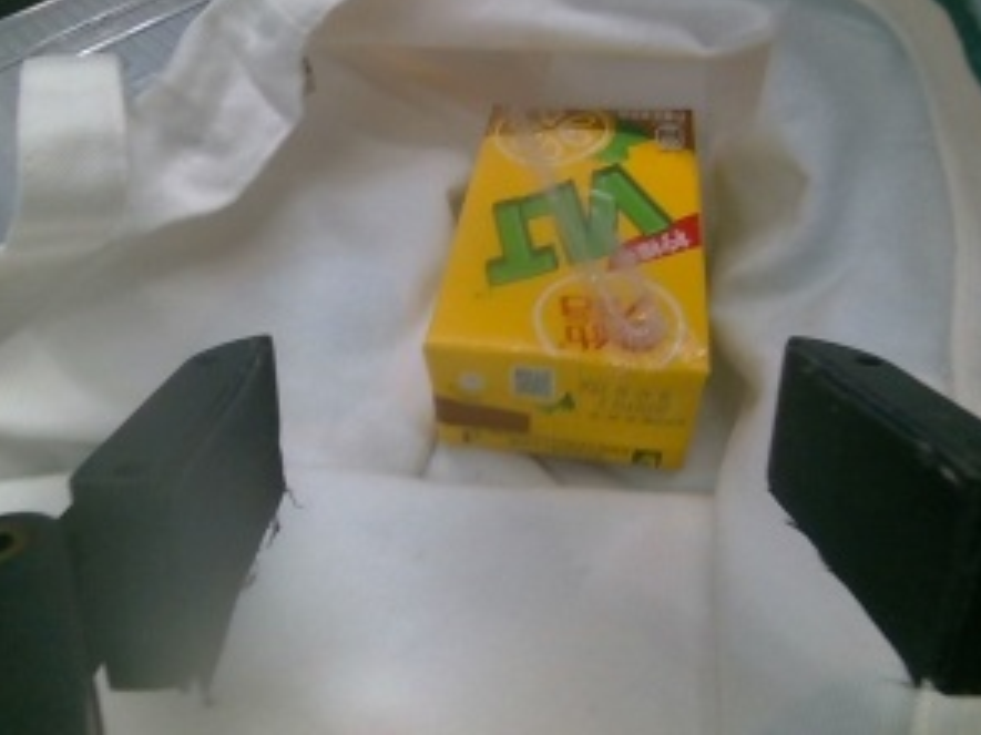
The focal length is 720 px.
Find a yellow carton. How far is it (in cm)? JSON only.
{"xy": [566, 334], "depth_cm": 16.6}
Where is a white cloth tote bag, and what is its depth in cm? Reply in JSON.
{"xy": [493, 593], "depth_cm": 15.5}
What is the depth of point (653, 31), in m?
0.195
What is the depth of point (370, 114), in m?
0.259
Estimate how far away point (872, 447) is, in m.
0.079
